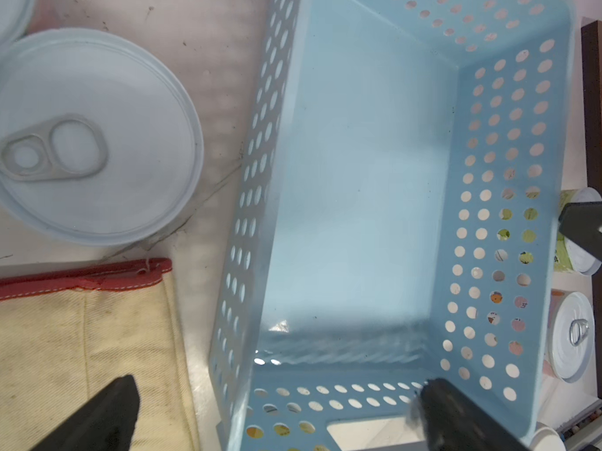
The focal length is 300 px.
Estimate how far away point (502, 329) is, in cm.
22.2
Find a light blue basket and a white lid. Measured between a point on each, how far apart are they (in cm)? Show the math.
Light blue basket: at (391, 255), depth: about 25.0 cm
White lid: at (81, 73), depth: about 10.9 cm
Gap across the image: about 18.2 cm
Depth gap = 25.0 - 10.9 = 14.1 cm
Straight-line distance = sqrt(gap across the image^2 + depth gap^2) = sqrt(18.2^2 + 14.1^2) = 23.0 cm
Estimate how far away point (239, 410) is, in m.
0.113
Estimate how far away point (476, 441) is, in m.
0.072
